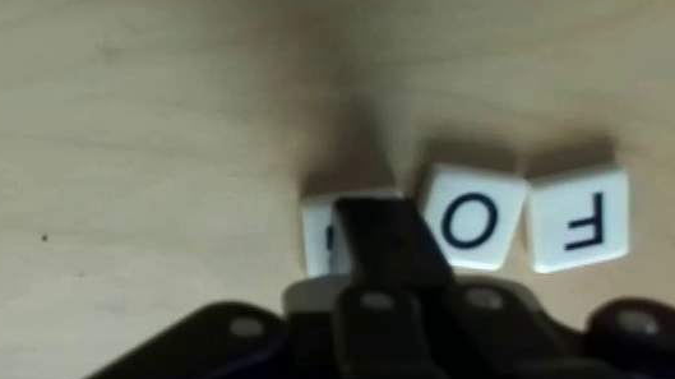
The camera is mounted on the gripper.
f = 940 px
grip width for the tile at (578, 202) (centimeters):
1.9
